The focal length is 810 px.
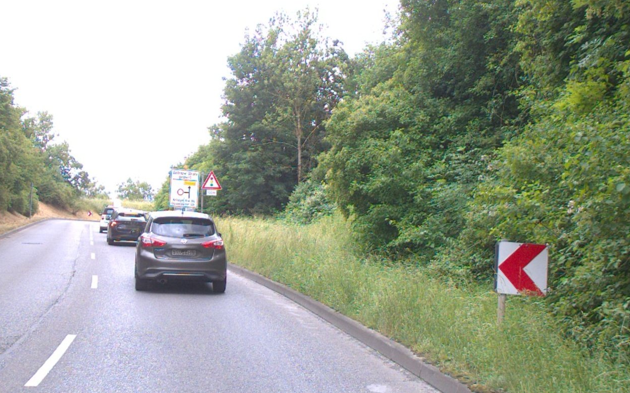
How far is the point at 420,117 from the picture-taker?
18046 mm

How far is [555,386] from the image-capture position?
19.5 ft

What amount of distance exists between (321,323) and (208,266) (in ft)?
12.5

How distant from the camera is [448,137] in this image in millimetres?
18017

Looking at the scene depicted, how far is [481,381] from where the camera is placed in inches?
274

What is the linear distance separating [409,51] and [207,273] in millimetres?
7694

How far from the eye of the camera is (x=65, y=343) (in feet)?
30.1

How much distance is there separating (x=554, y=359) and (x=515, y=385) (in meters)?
0.35

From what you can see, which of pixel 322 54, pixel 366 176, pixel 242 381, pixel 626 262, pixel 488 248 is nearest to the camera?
pixel 626 262

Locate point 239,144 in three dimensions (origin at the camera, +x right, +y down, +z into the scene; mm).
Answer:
(-5204, -3428, 55651)

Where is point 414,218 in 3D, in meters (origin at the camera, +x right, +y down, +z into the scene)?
(2.06, 0.43, 16.85)

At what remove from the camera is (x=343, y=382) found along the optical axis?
7.65 meters

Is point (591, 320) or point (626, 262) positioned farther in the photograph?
point (626, 262)

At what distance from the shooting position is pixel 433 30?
724 inches

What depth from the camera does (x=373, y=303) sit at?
11062 millimetres

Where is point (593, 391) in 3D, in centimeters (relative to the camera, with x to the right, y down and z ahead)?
(185, 124, 549)

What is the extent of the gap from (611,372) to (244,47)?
50.8 m

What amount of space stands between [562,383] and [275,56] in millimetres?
45466

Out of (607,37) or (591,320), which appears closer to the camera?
(591,320)

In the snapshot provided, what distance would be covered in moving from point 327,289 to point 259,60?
40.8 metres

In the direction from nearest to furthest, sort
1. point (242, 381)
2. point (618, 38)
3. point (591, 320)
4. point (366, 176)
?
point (591, 320)
point (242, 381)
point (618, 38)
point (366, 176)

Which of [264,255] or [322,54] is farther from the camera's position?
[322,54]

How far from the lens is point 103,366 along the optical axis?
7.94m
